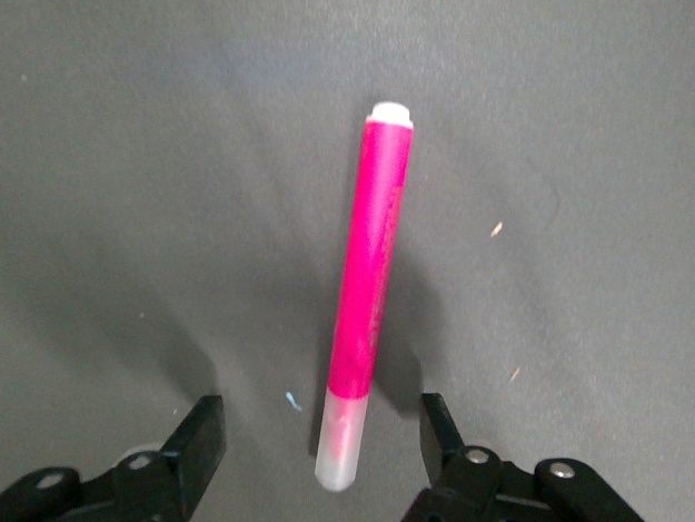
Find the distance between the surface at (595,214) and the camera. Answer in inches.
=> Around 5.7 in
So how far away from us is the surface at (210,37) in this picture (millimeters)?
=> Around 143 mm
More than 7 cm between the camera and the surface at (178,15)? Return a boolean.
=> True
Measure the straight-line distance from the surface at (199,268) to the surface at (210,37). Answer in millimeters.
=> Around 78 mm
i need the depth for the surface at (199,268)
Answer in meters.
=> Around 0.156 m
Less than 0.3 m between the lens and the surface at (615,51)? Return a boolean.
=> True
